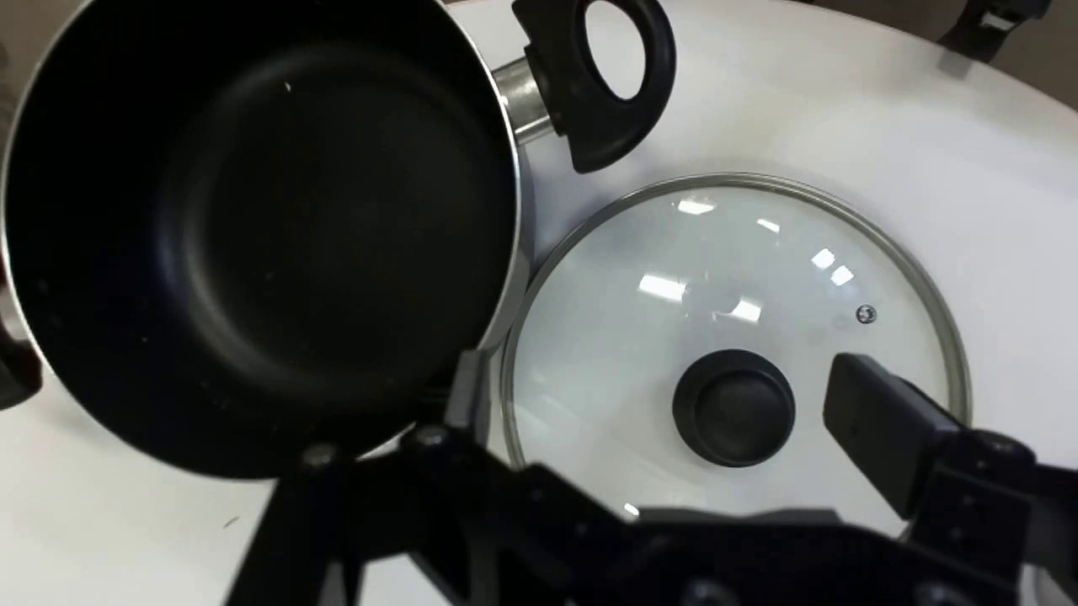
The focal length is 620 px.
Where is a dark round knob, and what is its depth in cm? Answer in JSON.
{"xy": [731, 394], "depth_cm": 30.6}
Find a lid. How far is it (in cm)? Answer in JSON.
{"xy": [728, 280], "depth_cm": 35.5}
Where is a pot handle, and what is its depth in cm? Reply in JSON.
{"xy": [604, 123], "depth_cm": 25.0}
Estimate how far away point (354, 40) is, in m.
0.360
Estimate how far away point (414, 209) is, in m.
0.373
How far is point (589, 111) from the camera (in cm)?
25.0
